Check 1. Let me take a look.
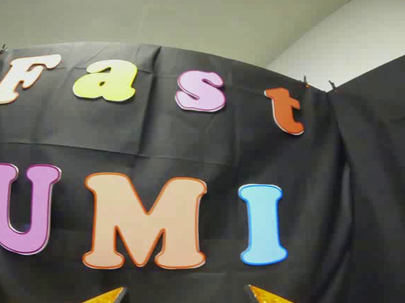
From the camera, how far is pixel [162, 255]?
57.4 cm
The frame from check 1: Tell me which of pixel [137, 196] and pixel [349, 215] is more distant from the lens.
pixel [349, 215]
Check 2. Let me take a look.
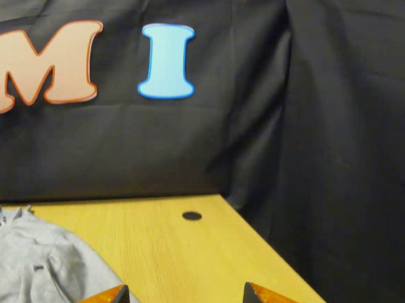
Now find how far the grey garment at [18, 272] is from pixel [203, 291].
33.3 cm
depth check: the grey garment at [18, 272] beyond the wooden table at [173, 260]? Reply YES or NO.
NO
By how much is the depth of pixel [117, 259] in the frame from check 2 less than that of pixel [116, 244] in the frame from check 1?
19.5 cm
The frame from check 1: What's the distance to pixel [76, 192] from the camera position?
59.0 cm
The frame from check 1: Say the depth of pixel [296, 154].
95.2 cm
